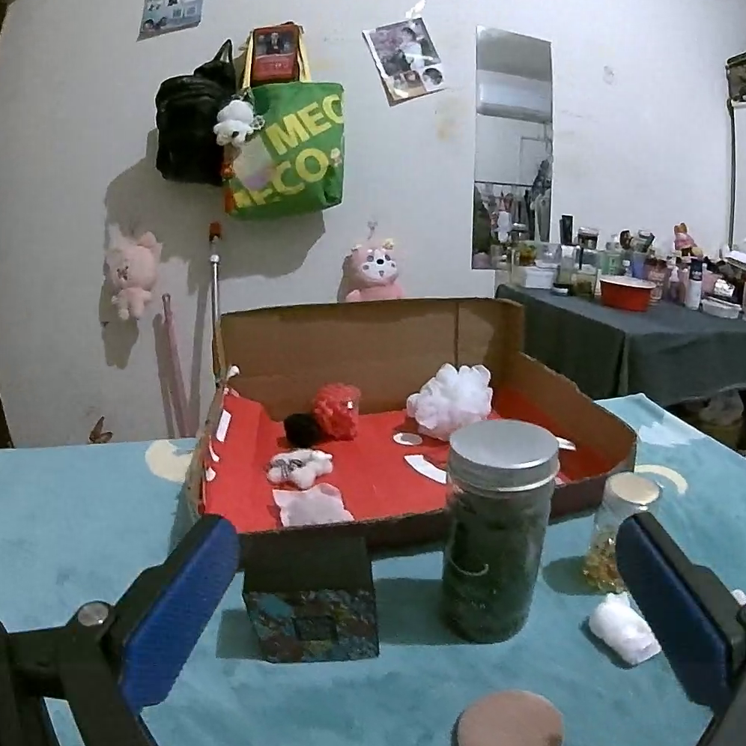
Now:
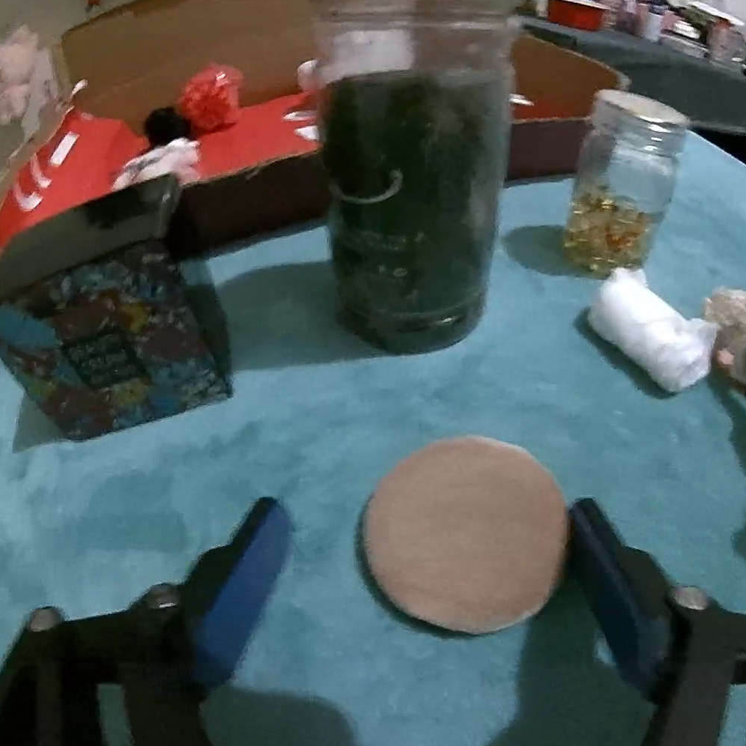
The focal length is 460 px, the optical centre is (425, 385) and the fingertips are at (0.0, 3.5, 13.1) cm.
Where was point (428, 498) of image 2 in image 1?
[490, 717]
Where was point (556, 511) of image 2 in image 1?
[553, 726]
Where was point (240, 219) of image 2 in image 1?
[379, 542]
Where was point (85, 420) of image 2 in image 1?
[284, 653]
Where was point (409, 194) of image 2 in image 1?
[491, 573]
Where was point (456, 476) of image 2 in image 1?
[505, 708]
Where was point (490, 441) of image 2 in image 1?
[524, 692]
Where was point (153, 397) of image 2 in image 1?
[333, 650]
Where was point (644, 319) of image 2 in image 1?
[620, 624]
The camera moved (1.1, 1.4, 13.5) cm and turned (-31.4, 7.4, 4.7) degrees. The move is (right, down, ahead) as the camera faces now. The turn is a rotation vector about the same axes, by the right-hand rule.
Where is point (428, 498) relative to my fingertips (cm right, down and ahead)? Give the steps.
In image 1: (490, 717)
Lens distortion: too large to triangulate
Depth ~ 11.7 cm
Right of the camera = (x - centre x) * depth / focal length = (428 - 425) * 11.7 / 460 = 0.1 cm
Down from the camera = (y - centre y) * depth / focal length = (498 - 385) * 11.7 / 460 = 2.9 cm
Offset = (right, down, depth) - fingertips = (0.1, 2.9, 11.7) - (0.0, 3.5, 13.1) = (0.1, -0.6, -1.4) cm
Would closing now pinch that exact spot? yes
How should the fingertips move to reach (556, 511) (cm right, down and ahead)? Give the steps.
In image 1: (553, 726)
Lens distortion: too large to triangulate
Depth ~ 11.3 cm
Right of the camera ~ 3.4 cm
Down from the camera ~ 3.3 cm
Offset = (right, down, depth) - fingertips = (3.4, 3.3, 11.3) - (0.0, 3.5, 13.1) = (3.4, -0.2, -1.8) cm
Would closing now pinch that exact spot? maybe
